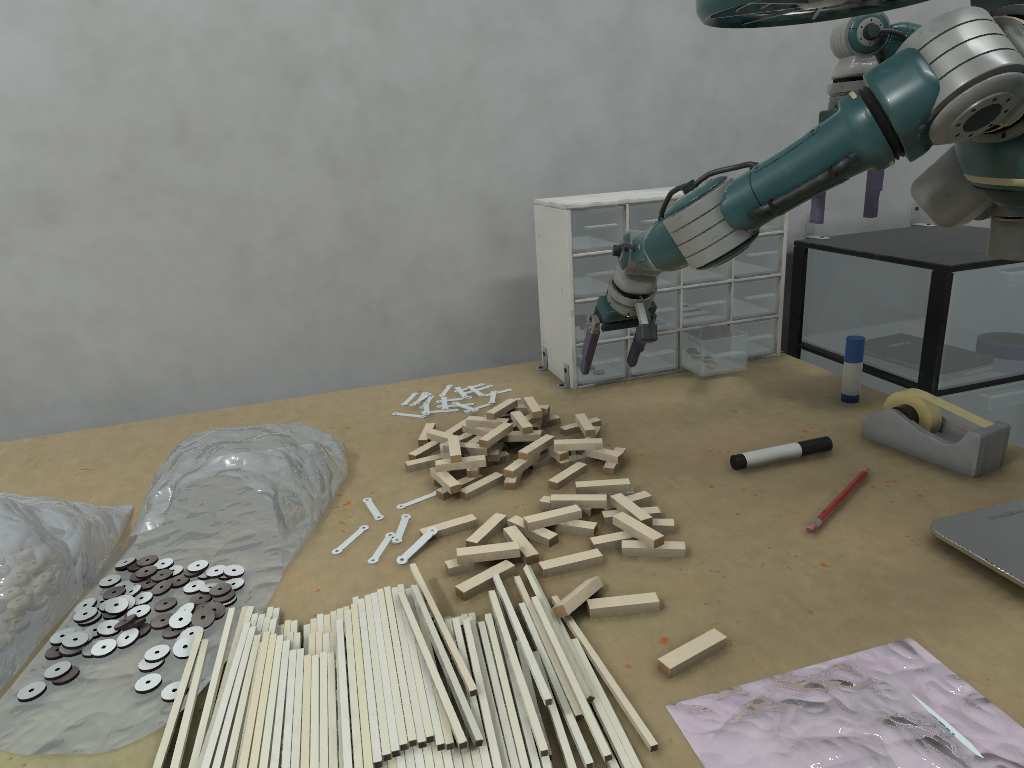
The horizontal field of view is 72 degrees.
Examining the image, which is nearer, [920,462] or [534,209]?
[920,462]

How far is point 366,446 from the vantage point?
100.2 centimetres

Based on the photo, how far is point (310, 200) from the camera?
3.997 ft

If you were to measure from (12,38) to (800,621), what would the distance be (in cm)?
128.6

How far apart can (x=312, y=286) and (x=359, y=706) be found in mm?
901

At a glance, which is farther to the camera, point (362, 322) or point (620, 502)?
point (362, 322)

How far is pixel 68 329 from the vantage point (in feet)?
3.838

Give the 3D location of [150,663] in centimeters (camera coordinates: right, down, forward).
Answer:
(-30.1, 23.3, 58.6)

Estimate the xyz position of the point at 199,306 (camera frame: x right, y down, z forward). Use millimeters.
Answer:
(-540, -134, 1217)

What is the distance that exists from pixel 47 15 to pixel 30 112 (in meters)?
0.143

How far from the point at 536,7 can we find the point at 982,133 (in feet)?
2.706

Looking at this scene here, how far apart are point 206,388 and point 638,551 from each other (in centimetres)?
89.3

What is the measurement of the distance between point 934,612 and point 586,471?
399 millimetres

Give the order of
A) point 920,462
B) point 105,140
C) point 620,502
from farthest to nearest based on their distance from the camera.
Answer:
1. point 105,140
2. point 920,462
3. point 620,502

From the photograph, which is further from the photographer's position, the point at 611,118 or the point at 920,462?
the point at 611,118

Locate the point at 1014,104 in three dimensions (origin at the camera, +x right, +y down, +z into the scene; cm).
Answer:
(42.2, -23.5, 59.1)

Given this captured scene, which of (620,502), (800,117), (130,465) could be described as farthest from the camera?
(800,117)

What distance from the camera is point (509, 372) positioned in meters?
1.282

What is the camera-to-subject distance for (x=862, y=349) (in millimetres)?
1010

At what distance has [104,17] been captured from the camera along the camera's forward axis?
1.060 meters

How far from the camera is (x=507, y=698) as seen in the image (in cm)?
50.7

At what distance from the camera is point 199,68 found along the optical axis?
111.4 cm

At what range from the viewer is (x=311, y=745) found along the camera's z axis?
1.547 feet
